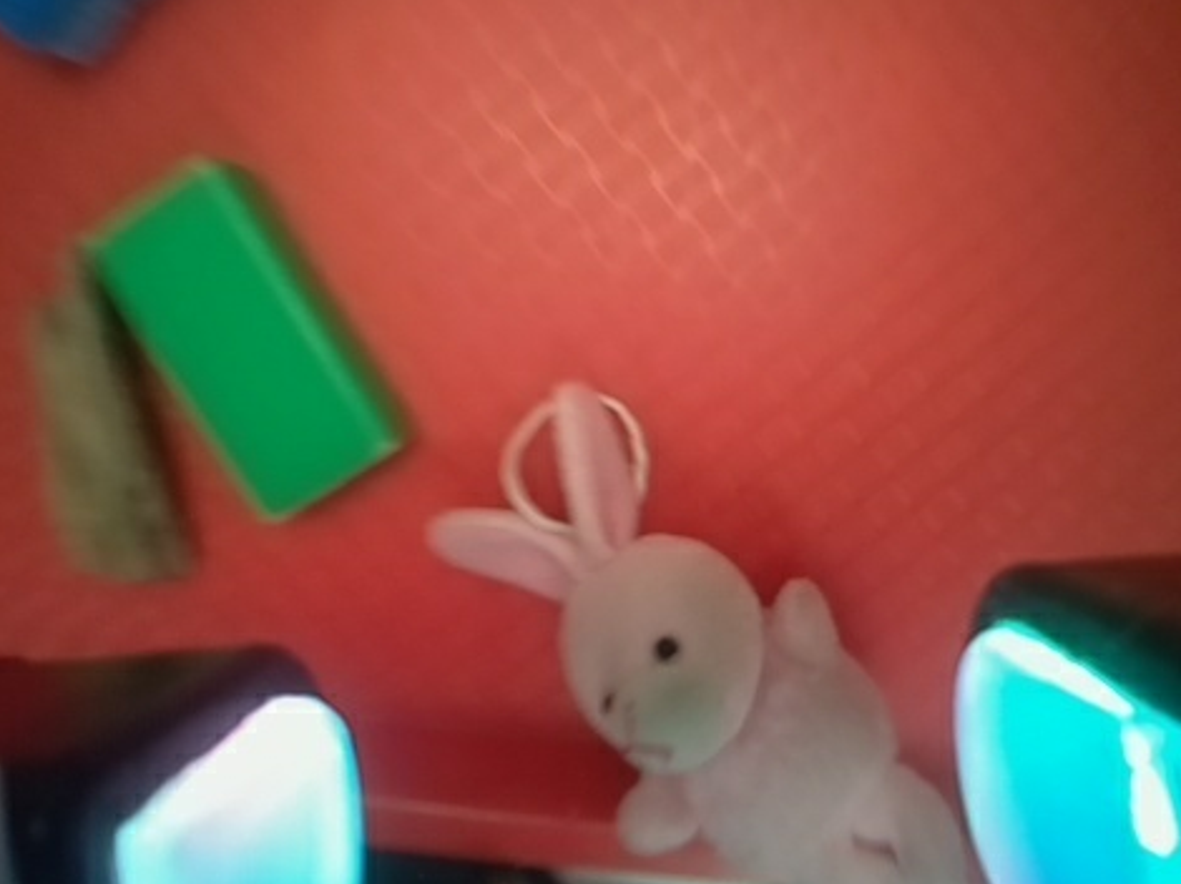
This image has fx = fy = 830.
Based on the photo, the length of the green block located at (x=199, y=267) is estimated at 6.0 centimetres.
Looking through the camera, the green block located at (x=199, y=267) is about 14.2 centimetres away.
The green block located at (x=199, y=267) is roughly 3.0 centimetres across.
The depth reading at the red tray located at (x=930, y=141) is 15.6 centimetres.
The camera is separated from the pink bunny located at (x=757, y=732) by 13.7 centimetres.
